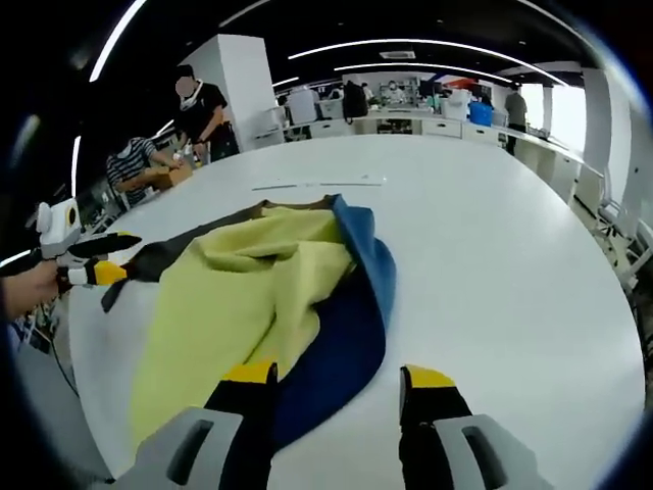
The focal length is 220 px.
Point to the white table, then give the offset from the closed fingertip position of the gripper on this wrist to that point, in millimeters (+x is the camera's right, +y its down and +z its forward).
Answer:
[490, 254], offset (149, -65, 54)

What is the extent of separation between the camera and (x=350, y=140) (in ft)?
2.300

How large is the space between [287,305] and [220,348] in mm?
71

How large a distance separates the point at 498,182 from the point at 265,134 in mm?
2687

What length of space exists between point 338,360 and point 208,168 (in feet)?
3.714

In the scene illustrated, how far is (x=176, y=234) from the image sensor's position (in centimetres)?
36.3

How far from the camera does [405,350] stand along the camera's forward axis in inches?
5.32

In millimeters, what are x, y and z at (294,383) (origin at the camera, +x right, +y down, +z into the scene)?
(-26, 78, 125)

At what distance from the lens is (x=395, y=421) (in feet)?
0.329

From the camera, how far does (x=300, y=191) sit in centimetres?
37.9

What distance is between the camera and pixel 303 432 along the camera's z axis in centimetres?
10.3

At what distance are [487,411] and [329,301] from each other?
5.70 inches

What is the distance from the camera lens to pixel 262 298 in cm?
18.1

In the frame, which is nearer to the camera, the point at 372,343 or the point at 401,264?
the point at 372,343

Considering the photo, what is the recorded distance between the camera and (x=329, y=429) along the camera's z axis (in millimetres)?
103

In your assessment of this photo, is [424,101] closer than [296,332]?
No

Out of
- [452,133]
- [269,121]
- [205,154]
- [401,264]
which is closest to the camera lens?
[401,264]

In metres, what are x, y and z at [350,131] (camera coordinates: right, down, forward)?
(0.161, -1.367, 1.924)
